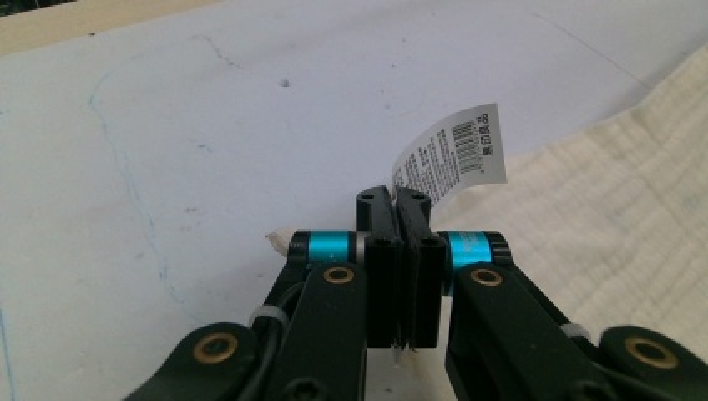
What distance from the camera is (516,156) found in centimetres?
18.5

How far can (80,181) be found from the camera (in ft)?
0.525

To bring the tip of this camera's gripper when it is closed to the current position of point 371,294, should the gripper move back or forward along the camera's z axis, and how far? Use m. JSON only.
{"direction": "back", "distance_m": 0.030}

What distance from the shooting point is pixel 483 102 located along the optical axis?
205 millimetres

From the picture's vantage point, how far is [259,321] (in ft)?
0.217

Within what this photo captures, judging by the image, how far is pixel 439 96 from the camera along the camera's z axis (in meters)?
0.206

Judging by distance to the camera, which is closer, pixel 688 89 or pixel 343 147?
pixel 343 147

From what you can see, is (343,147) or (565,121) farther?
(565,121)

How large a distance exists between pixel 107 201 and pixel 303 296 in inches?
5.25

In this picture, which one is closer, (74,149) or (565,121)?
(74,149)

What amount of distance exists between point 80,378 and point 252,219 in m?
0.078

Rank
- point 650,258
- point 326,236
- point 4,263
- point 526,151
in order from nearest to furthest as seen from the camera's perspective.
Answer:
point 326,236 → point 4,263 → point 650,258 → point 526,151

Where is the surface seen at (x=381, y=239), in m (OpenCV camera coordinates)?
(0.006, 0.009, 0.084)

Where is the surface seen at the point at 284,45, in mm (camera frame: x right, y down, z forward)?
(-43, -94, 221)

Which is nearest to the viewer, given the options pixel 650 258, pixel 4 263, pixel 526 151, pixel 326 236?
pixel 326 236

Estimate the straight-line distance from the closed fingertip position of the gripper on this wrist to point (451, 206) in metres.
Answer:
0.063

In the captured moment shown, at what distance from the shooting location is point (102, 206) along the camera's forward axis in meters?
0.154

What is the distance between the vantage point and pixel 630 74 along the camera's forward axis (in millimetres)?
229

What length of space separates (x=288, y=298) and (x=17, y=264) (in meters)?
0.132

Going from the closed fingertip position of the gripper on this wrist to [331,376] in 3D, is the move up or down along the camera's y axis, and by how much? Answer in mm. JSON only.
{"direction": "down", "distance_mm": 17}

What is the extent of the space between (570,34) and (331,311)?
0.277 meters

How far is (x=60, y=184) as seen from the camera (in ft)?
0.520

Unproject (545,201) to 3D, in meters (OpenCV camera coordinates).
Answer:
(0.090, 0.000, 0.171)

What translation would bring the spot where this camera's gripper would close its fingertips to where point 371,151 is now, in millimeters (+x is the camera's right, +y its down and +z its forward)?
(-1, -32, 67)

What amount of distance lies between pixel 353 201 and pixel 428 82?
0.309 feet

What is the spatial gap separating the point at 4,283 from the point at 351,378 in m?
0.156

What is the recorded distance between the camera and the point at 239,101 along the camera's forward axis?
0.633ft
